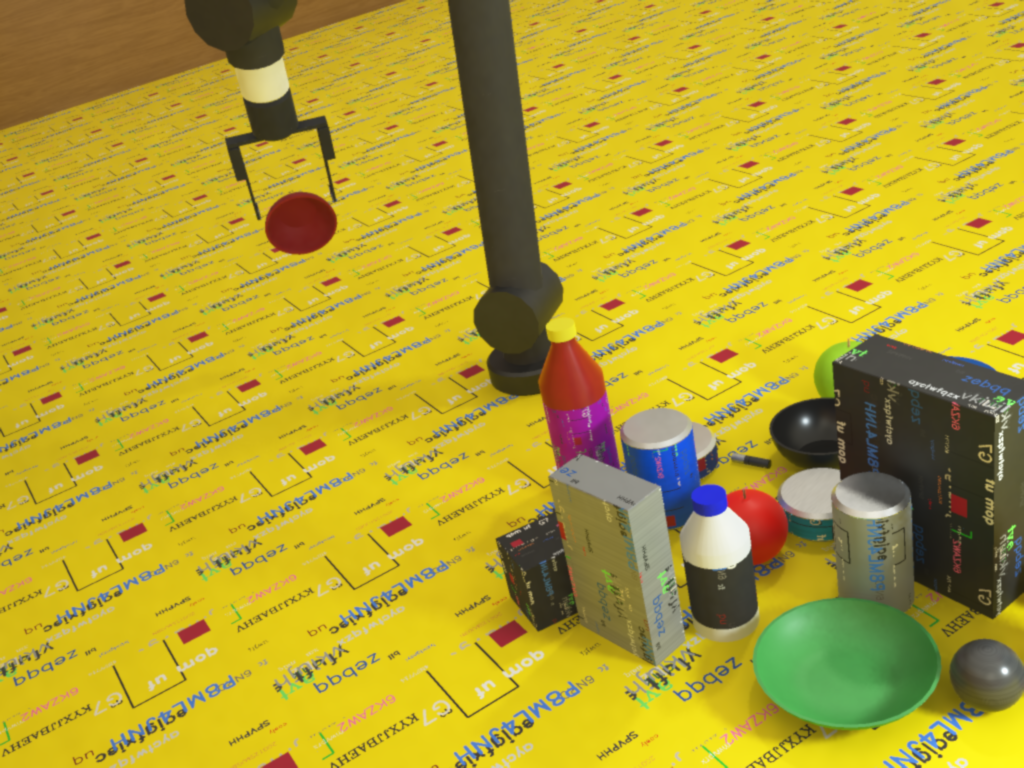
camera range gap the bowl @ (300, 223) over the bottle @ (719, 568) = 579 mm.
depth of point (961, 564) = 1000 mm.
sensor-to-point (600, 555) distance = 1010 mm.
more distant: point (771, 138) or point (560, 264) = Point (771, 138).
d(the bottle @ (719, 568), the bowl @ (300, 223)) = 839 mm.
